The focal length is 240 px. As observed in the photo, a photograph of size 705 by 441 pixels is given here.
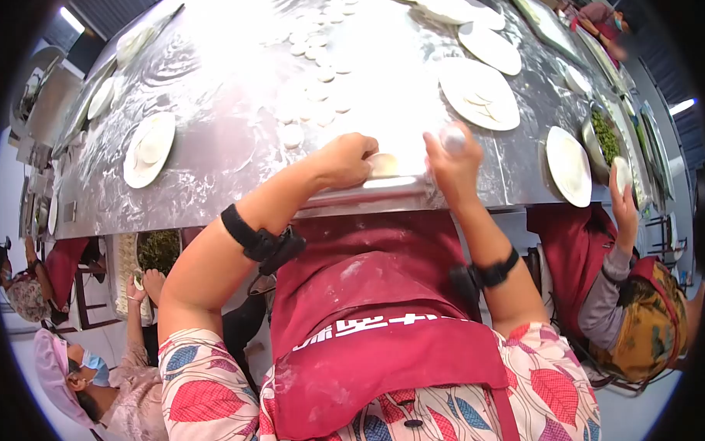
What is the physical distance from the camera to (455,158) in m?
0.27

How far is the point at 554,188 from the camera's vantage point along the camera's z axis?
0.37 metres

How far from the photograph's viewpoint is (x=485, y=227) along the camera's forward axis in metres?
0.29

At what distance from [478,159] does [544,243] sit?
480mm

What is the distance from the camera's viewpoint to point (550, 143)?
367 millimetres

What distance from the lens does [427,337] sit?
0.693 ft

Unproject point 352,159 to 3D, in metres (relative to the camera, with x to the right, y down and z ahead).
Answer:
(0.001, -0.072, 0.271)

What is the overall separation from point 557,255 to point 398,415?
60.5 centimetres

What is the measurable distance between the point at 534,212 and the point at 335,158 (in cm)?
64.8

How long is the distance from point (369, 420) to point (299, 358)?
4.43 inches

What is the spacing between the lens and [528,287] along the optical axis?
0.27 metres

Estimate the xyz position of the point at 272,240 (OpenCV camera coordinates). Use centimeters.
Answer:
(-8.7, 2.2, 24.5)

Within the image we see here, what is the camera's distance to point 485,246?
11.15 inches

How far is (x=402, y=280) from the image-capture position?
332 millimetres

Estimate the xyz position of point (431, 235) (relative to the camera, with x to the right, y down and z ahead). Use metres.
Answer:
(0.144, 0.027, 0.413)

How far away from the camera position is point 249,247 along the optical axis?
228mm

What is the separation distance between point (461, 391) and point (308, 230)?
34.9 cm

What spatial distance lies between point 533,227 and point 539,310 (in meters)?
0.43
